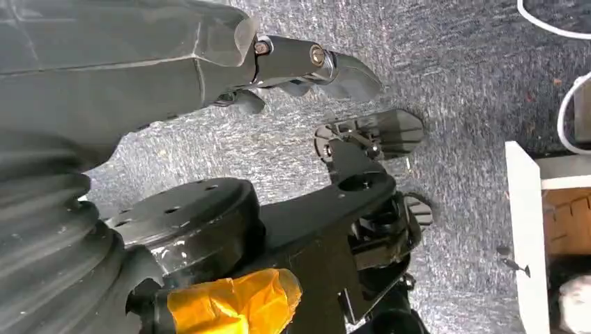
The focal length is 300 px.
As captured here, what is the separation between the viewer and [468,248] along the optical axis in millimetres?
679

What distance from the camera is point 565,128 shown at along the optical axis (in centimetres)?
50.9

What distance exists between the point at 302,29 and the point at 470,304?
0.768 meters

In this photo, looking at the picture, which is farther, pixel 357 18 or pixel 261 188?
pixel 261 188

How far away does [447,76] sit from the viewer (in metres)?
0.566

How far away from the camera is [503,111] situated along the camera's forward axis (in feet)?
1.798

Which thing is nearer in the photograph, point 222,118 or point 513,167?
point 513,167

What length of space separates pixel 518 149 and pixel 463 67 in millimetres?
176

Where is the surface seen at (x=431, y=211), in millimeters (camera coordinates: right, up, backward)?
(294, -89, -679)

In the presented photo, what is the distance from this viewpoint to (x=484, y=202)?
2.049 ft

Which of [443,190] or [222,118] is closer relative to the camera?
[443,190]

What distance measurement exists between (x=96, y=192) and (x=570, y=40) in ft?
5.056

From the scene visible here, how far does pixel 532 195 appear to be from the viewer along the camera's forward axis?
47.0 cm

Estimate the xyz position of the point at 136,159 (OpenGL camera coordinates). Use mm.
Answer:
(-587, 45, -1060)

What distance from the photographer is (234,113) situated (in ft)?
2.646

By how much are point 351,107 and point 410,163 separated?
178mm

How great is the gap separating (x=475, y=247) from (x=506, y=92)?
0.341 metres

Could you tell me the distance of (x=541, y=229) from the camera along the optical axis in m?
0.451

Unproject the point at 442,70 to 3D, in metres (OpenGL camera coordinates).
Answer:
(0.265, 0.193, -0.565)

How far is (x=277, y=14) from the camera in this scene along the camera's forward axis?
658 millimetres

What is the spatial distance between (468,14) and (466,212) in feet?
1.286
